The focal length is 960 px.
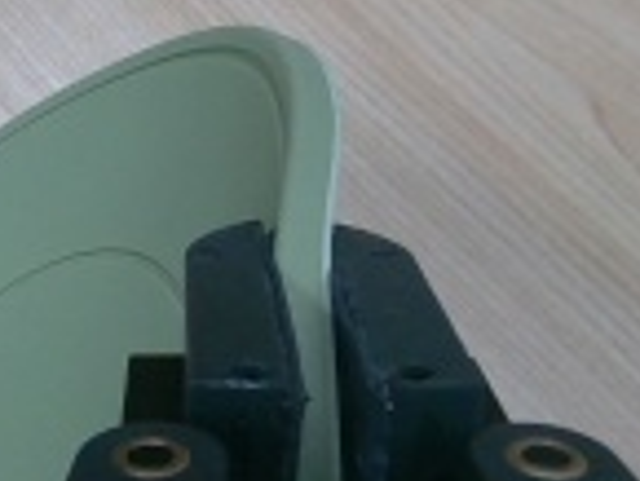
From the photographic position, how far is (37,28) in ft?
0.78

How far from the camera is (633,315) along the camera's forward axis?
0.686ft

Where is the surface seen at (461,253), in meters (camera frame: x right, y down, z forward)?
(0.030, 0.003, 0.214)

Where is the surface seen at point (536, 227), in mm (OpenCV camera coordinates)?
(47, -3, 218)

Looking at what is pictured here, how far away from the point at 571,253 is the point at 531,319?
1.8 centimetres

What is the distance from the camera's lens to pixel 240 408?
75mm

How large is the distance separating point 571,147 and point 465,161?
2.4 centimetres

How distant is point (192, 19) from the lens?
0.787 feet

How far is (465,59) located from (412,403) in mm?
172

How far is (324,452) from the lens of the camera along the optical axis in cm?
8.4

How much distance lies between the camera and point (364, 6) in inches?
9.56

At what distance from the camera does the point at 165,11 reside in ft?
0.79

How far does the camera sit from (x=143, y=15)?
9.46 inches

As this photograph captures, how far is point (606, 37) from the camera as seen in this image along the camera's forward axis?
240mm

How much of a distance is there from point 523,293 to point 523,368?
0.02m

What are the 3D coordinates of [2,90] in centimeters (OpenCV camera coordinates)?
(-7.9, -3.7, 22.9)
